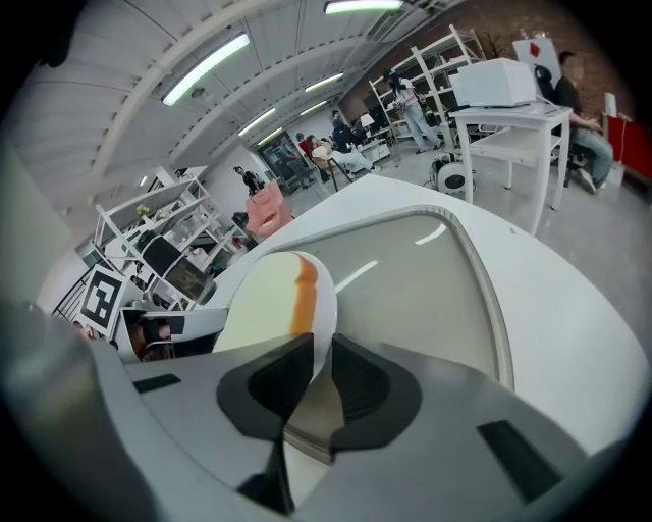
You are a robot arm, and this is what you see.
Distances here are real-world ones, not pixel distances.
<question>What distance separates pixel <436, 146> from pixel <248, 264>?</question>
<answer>Measured point to point, pixel <436, 146> and pixel <248, 264> are 357.8 cm apart.</answer>
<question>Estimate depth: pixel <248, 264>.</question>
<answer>The distance between the camera and pixel <248, 264> comes out to 39.5 cm.</answer>
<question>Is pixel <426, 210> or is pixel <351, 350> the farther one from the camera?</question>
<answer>Of the pair pixel <426, 210> and pixel <351, 350>, the one farther out is pixel <426, 210>.</answer>
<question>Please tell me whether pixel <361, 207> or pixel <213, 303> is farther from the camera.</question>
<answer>In this photo, of pixel <361, 207> and pixel <213, 303>, the more distant one is pixel <213, 303>.</answer>
